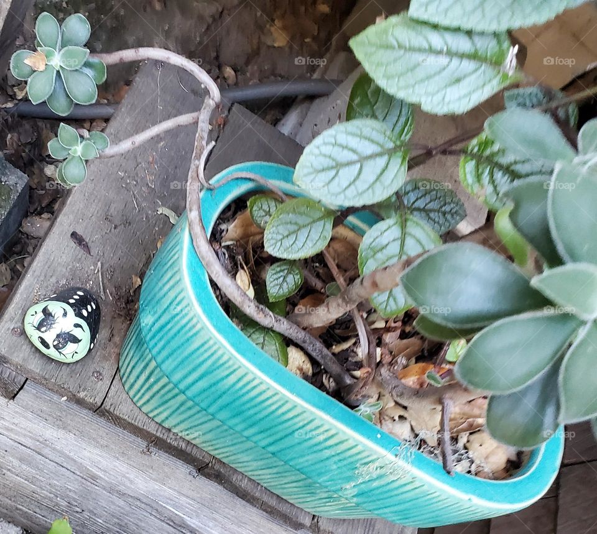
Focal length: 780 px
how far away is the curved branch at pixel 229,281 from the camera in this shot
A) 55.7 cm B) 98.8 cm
A) 55.7 cm
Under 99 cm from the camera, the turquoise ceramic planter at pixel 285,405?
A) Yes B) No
A) Yes
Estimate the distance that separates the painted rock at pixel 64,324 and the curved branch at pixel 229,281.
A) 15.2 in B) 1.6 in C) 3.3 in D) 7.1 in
D) 7.1 in
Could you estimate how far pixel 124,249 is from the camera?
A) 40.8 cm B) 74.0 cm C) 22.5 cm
B) 74.0 cm
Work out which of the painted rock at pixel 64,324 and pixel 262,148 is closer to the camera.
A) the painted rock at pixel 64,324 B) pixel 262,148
A) the painted rock at pixel 64,324
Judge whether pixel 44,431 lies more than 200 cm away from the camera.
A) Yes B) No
B) No
